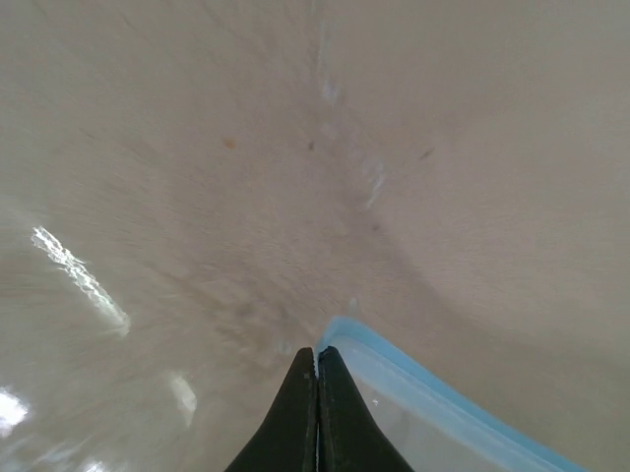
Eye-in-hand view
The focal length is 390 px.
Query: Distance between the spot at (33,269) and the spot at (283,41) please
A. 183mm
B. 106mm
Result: B
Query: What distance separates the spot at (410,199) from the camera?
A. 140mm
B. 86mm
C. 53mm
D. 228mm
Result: A
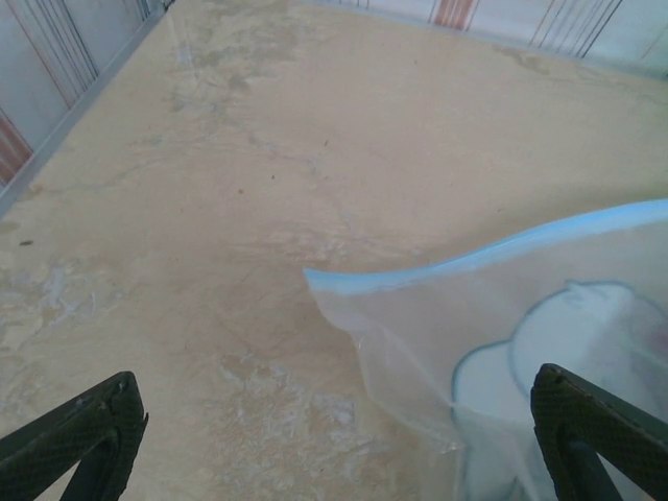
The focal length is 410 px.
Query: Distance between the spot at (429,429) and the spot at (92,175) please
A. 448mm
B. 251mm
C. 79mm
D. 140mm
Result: B
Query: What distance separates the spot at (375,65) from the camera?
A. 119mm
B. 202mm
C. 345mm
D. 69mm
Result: C
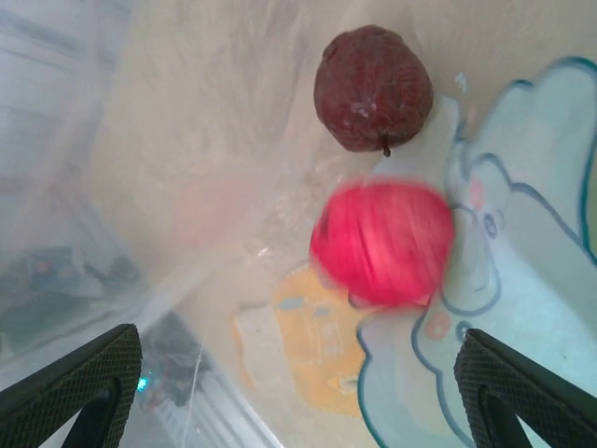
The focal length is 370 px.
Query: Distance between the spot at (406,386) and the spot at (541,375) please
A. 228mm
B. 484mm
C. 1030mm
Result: A
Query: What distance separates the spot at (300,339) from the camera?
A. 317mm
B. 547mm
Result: A
